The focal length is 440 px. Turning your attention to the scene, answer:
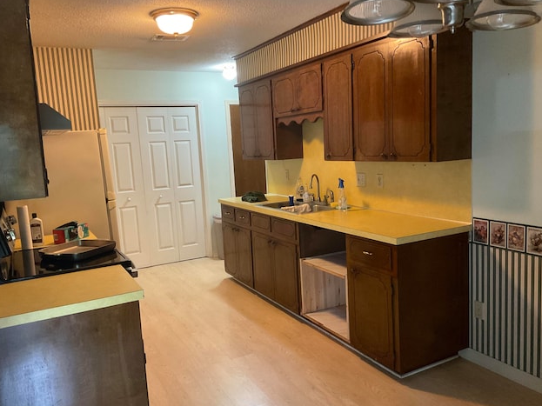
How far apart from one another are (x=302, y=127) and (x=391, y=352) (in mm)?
2400

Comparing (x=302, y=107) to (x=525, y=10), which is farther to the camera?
(x=302, y=107)

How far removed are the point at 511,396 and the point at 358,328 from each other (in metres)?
0.93

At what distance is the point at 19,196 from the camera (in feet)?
6.39

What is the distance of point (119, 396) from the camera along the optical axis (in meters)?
1.93

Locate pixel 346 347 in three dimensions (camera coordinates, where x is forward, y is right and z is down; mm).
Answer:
(3129, 539, 1029)

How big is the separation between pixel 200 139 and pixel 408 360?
3983 mm

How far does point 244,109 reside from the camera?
4.73 meters

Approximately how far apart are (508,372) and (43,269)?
277cm

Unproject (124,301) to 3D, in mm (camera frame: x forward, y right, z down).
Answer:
(1872, -623, 419)

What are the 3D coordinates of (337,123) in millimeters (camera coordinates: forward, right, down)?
(3421, 521, -616)

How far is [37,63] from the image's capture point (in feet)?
12.7

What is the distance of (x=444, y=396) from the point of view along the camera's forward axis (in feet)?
8.19

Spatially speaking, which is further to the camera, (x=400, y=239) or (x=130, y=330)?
(x=400, y=239)

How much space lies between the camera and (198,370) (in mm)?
2935

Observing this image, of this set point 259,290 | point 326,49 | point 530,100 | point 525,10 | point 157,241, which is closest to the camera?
point 525,10

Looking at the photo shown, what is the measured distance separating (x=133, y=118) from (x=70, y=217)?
2117mm

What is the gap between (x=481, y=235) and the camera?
8.91ft

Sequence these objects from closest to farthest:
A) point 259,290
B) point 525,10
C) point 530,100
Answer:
point 525,10, point 530,100, point 259,290

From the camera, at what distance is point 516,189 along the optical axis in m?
2.50

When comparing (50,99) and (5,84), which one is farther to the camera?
(50,99)

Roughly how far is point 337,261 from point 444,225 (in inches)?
35.6

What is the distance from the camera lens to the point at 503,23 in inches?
69.8
